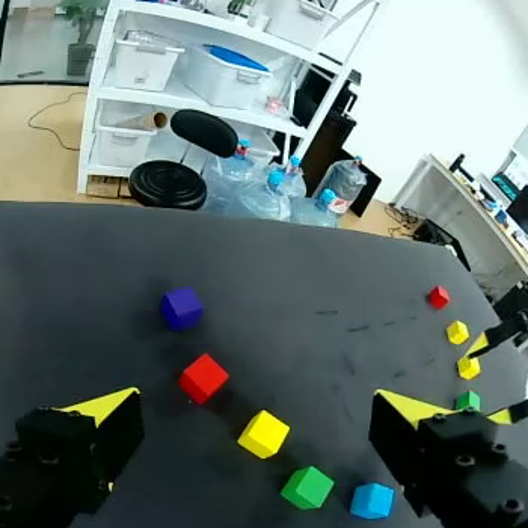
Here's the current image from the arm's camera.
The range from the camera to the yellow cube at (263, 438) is ten inches.
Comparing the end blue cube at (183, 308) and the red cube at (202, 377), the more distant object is the end blue cube.
